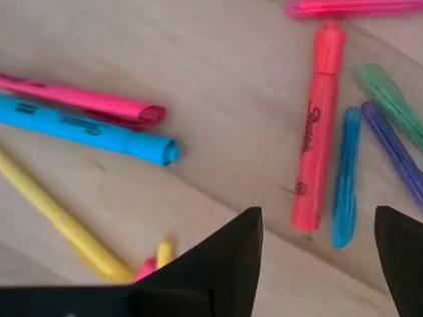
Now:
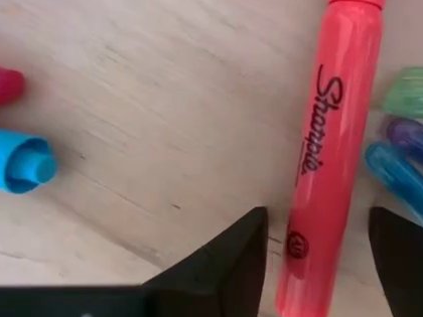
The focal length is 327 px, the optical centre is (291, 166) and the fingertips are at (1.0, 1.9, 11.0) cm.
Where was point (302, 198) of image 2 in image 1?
[303, 165]
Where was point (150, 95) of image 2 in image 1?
[226, 116]
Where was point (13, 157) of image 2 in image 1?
[165, 149]
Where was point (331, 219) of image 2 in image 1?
[318, 173]
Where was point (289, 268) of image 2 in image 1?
[298, 200]
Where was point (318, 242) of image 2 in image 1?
[312, 186]
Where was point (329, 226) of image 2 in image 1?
[317, 176]
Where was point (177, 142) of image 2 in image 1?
[239, 139]
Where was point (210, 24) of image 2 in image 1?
[256, 81]
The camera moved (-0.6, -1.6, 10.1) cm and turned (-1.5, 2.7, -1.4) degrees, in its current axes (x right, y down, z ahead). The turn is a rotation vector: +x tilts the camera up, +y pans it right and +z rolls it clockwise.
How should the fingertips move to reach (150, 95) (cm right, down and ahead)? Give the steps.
Match in image 1: (226, 116)
Lens distortion: small
Without the rotation = (226, 116) rotated by (1.5, -2.7, 1.4) degrees = (211, 105)
Shift in x = 211 - 150 = 61 px
Pixels from centre = 211 - 291 = -80 px
Depth = (focal length * move right - pixels from centre * move ahead) / shift = (327 * (-0.6) - (-80) * 10.1) / 61 = (-196.2 - (-808)) / 61 = 611.8 / 61 = 10.0 cm
Right of the camera = (x - centre x) * depth / focal length = (150 - 291) * 10.0 / 327 = -4.3 cm
Down from the camera = (y - centre y) * depth / focal length = (95 - 166) * 10.0 / 327 = -2.2 cm
Offset = (right, down, depth) - fingertips = (-4.3, -2.2, 10.0) - (1.0, 1.9, 11.0) = (-5.3, -4.1, -1.0) cm
Between the fingers? no
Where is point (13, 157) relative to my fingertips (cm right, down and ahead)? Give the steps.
Match in image 1: (165, 149)
Lens distortion: small
Without the rotation = (165, 149) rotated by (1.5, -2.7, 1.4) degrees = (147, 137)
Shift in x = 147 - 13 = 134 px
Pixels from centre = 147 - 291 = -144 px
Depth = (focal length * move right - pixels from centre * move ahead) / shift = (327 * (-0.6) - (-144) * 10.1) / 134 = (-196.2 - (-1454.4)) / 134 = 1258.2 / 134 = 9.4 cm
Right of the camera = (x - centre x) * depth / focal length = (13 - 291) * 9.4 / 327 = -8.0 cm
Down from the camera = (y - centre y) * depth / focal length = (157 - 166) * 9.4 / 327 = -0.3 cm
Offset = (right, down, depth) - fingertips = (-8.0, -0.3, 9.4) - (1.0, 1.9, 11.0) = (-9.0, -2.2, -1.6) cm
Between the fingers? no
